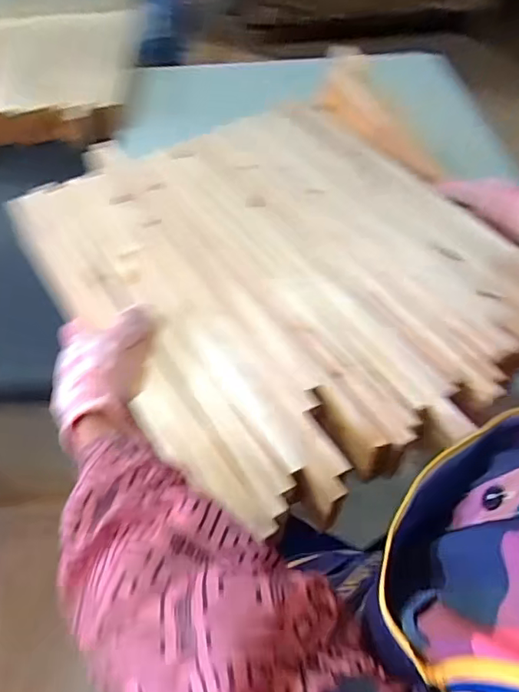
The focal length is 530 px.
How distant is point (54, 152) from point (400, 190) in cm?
66.8

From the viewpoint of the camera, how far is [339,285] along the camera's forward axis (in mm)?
554

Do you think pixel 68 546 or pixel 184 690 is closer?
pixel 184 690

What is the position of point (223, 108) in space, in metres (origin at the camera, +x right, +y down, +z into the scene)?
(-0.091, -0.549, 1.300)

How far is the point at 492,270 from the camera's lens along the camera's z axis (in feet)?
1.848

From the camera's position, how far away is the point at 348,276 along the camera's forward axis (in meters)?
0.565

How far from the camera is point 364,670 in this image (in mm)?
224

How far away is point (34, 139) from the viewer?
97.8 centimetres

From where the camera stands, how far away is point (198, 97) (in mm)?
1261

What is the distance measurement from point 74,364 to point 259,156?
1.297ft

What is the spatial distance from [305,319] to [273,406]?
111mm

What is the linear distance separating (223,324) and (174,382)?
0.078 metres

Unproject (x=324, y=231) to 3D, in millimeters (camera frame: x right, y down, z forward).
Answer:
(68, -124, 615)

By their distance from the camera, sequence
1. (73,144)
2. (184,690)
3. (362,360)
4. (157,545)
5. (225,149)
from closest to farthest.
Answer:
(184,690) < (157,545) < (362,360) < (225,149) < (73,144)

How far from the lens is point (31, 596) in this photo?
113.5 centimetres

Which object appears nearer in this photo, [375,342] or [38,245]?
[375,342]

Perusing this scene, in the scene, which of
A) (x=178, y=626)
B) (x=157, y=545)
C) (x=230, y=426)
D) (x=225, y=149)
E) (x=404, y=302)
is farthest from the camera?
(x=225, y=149)

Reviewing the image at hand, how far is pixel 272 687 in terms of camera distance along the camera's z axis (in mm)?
215

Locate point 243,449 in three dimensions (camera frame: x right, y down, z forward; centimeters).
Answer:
(-1.3, 8.4, 41.5)

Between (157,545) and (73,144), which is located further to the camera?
(73,144)

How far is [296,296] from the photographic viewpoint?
0.540 meters

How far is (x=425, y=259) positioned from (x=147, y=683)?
480mm

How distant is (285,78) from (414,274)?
2.971 ft
